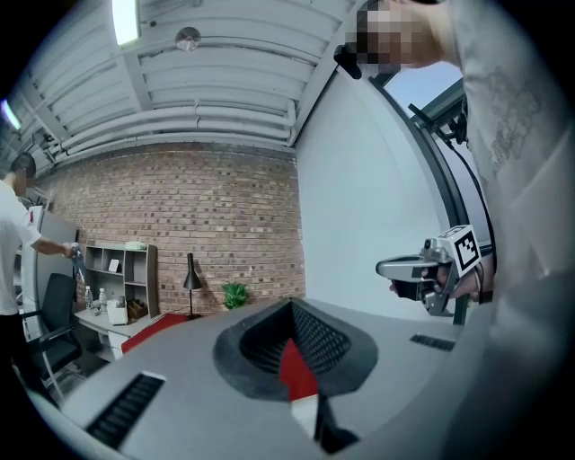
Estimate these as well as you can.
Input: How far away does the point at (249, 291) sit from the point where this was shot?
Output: It's about 45.0 inches away.
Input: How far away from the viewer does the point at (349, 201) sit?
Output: Maybe 33.4 inches.
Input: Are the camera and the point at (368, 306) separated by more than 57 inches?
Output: no
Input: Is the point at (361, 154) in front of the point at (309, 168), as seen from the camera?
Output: yes
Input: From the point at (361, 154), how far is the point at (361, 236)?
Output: 20.3 inches
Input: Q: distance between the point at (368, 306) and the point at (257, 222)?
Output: ~44.5 inches
